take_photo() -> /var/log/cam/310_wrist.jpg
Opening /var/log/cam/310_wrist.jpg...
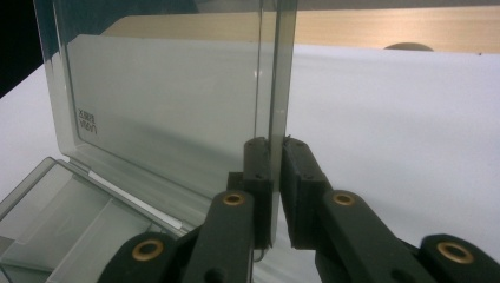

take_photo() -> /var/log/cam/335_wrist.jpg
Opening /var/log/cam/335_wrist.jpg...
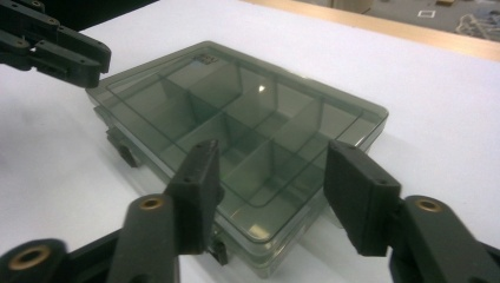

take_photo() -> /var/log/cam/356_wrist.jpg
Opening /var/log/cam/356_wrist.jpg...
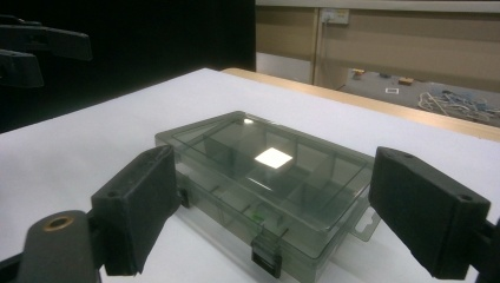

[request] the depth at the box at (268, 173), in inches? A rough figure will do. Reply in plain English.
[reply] 10 in from the camera.
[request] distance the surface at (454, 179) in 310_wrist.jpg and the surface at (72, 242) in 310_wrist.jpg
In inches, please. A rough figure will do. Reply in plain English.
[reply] roughly 10 in
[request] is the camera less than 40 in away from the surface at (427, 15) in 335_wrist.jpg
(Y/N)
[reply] N.
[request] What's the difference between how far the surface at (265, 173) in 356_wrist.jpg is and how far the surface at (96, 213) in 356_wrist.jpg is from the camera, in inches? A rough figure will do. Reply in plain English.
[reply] By about 8 in.
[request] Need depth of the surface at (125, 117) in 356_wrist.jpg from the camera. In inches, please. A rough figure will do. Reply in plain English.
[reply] The depth is 18 in.
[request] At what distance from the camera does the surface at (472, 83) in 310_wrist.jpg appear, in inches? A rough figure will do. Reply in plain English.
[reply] The camera is 7 in from the surface at (472, 83) in 310_wrist.jpg.
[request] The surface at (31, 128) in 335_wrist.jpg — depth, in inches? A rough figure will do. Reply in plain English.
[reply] Roughly 11 in from the viewpoint.
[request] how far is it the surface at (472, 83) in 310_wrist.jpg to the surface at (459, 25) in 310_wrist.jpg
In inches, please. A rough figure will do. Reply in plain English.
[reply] Roughly 4 in.
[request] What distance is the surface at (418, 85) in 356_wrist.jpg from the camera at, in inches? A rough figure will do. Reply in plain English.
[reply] Depth: 86 in.
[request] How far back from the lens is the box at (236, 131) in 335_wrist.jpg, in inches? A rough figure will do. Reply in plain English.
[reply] Looks like 8 in.
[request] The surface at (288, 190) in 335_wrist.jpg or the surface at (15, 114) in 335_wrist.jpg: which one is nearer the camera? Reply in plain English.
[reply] The surface at (288, 190) in 335_wrist.jpg is nearer the lens.
